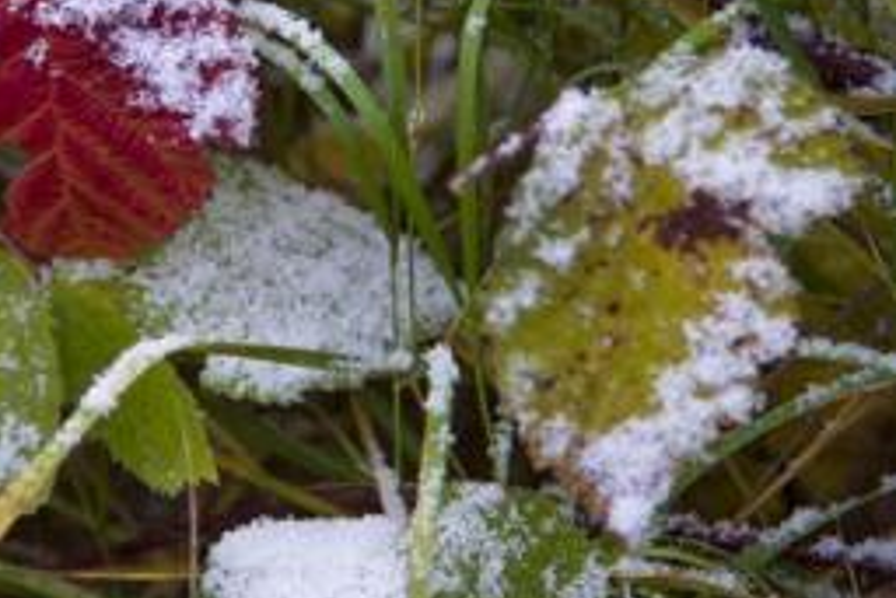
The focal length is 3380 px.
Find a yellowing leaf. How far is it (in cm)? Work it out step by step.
Location: (659, 267)
Edges: (565, 480), (754, 47)
Apparent size = sqrt((754 - 565)^2 + (480 - 47)^2) = 472 px
Physical size: about 5.7 cm
Depth = focal length * physical size / apparent size = 3380 * 5.7 / 472 = 40.8 cm
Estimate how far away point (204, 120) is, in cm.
44.9
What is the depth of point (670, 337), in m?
0.403
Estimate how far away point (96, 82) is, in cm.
45.0
